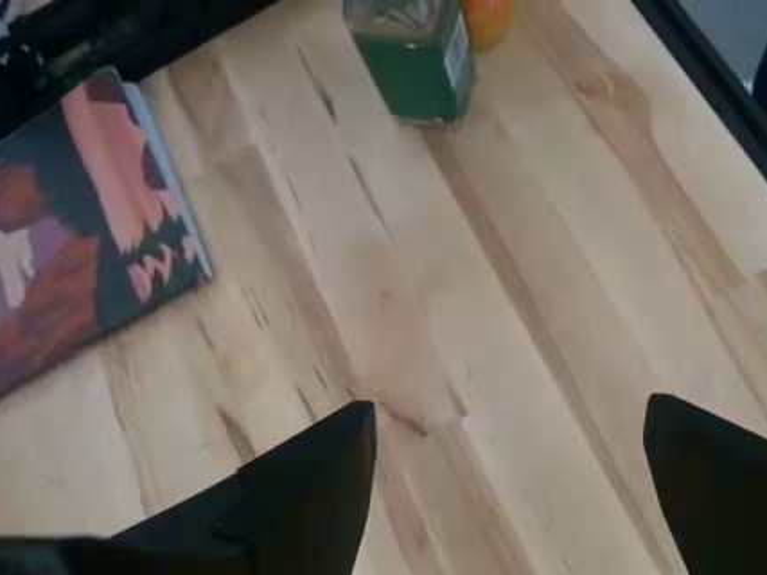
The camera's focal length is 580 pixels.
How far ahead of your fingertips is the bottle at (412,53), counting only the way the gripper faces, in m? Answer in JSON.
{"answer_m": 0.199}
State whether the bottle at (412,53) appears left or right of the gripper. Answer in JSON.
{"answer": "left"}
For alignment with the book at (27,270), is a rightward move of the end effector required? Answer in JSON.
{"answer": false}
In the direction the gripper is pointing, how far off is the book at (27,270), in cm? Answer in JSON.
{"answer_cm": 23.6}
